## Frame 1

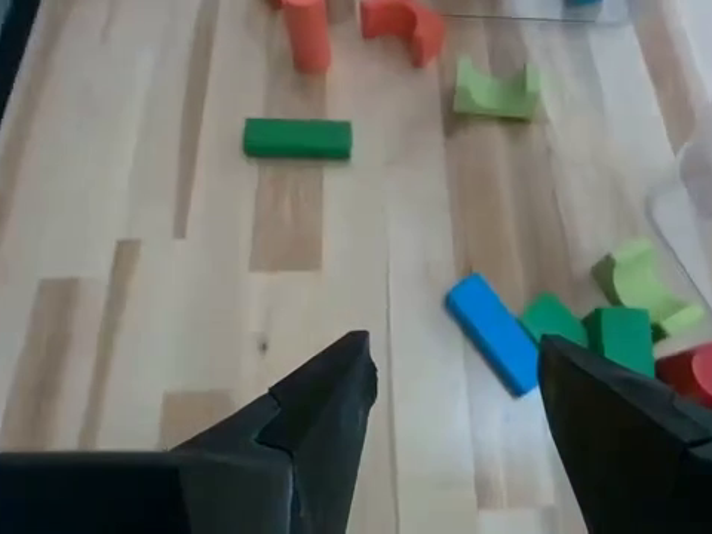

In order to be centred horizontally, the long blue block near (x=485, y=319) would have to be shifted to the left.
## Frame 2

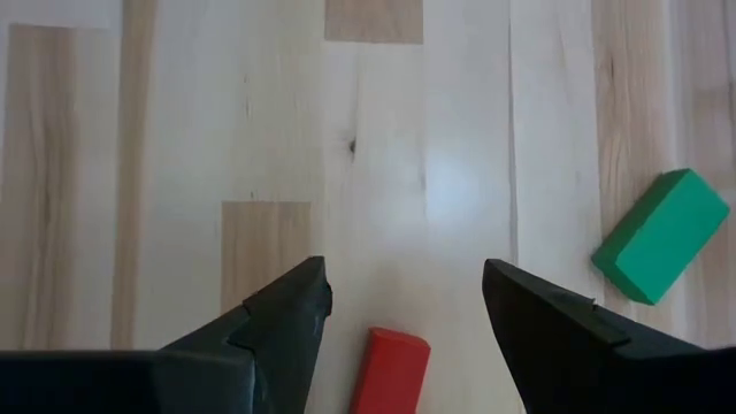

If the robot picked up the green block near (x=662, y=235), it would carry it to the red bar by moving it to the left in the frame.
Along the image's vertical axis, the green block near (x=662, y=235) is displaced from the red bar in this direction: up.
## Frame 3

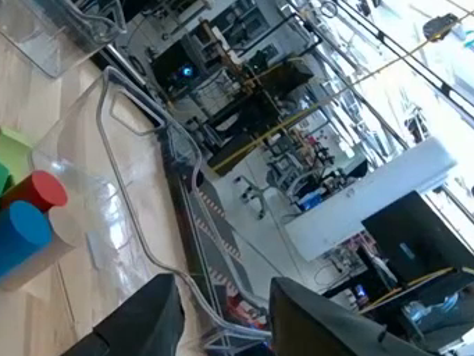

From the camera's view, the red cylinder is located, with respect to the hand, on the left.
